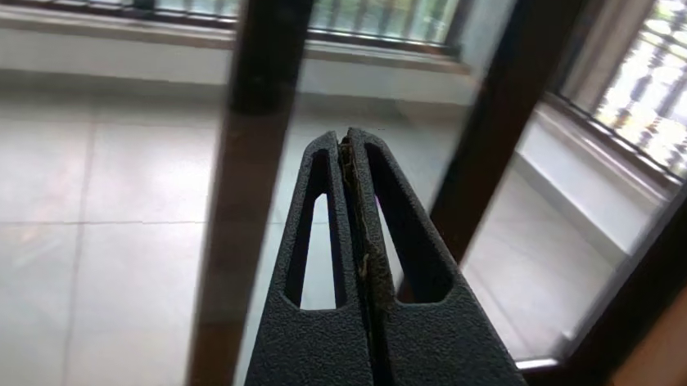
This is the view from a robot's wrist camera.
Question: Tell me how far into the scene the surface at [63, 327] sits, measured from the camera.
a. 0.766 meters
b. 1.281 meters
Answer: b. 1.281 meters

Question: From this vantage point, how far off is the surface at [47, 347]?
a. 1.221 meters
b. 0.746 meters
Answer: a. 1.221 meters

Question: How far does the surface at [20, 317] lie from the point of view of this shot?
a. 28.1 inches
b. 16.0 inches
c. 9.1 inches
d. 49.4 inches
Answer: d. 49.4 inches

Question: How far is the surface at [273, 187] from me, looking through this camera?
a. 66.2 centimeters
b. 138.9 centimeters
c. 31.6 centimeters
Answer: a. 66.2 centimeters

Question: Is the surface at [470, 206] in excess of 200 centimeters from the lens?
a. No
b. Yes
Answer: a. No

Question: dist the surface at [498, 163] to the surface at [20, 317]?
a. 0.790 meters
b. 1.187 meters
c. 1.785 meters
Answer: b. 1.187 meters

